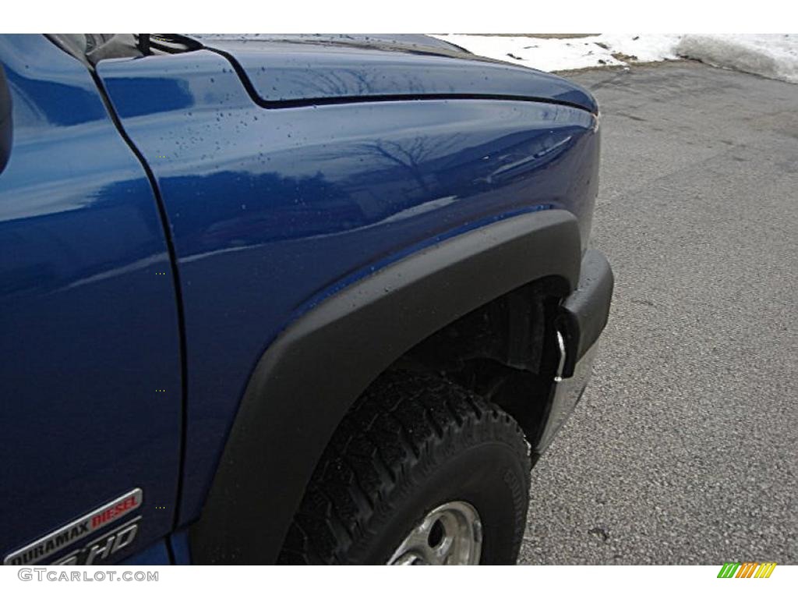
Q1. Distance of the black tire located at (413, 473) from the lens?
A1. 8.9 feet

